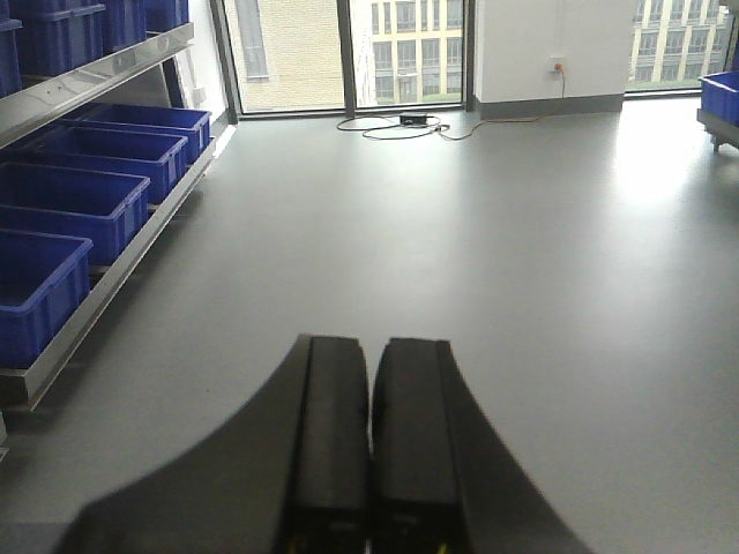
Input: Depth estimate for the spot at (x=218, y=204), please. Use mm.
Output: 2657 millimetres, roughly.
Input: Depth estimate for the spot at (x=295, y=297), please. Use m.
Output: Approximately 1.873 metres.
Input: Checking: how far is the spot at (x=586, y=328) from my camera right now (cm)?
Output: Depth: 161.4 centimetres.
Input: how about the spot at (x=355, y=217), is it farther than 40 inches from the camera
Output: Yep
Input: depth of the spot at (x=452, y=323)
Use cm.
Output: That's 167.8 centimetres.
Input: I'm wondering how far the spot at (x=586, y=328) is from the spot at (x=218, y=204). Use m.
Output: About 1.710 metres apart.
